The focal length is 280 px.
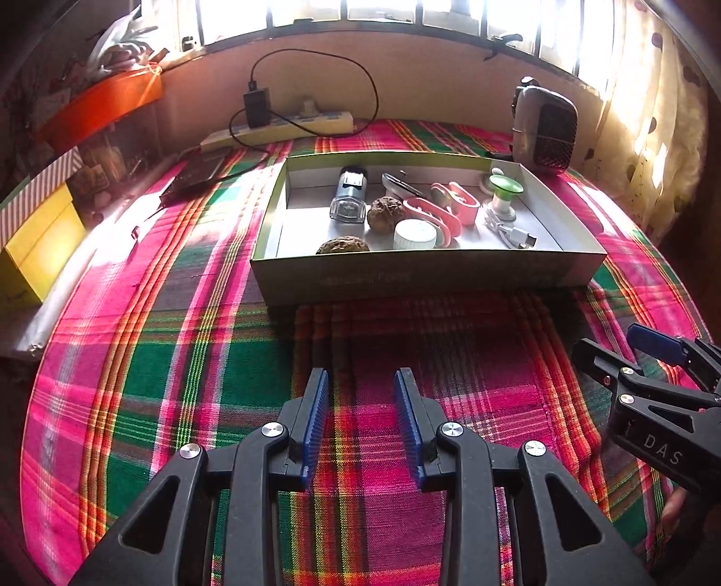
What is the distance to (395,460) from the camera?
0.345 feet

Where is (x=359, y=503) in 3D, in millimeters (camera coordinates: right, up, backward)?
(0, -80, -93)

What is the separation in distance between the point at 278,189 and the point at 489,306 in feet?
0.558

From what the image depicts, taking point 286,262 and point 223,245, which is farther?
point 223,245

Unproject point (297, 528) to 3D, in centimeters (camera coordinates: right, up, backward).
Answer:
(-2.6, -9.1, -8.5)

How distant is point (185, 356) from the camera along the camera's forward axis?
13.5cm

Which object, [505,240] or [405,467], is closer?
[405,467]

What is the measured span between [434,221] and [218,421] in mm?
178

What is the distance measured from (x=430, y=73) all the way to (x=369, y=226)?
0.460 meters

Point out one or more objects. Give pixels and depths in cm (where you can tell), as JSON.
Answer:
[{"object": "small heater", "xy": [545, 131], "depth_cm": 25.4}, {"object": "green-topped spool", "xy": [504, 192], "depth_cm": 20.2}, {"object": "white cap", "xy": [415, 235], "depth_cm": 16.6}, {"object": "shallow cardboard box", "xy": [424, 275], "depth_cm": 14.6}, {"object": "white cable", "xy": [512, 230]}, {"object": "clear bottle", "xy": [349, 199]}]

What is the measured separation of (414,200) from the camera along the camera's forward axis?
0.199 meters

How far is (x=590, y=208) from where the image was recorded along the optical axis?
266 millimetres

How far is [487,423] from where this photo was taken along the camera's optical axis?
0.370 feet

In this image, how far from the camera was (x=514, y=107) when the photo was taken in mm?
309

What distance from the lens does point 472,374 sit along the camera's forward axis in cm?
13.0

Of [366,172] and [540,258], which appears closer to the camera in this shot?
[540,258]

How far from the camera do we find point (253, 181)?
0.883ft

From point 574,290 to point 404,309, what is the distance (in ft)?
0.456
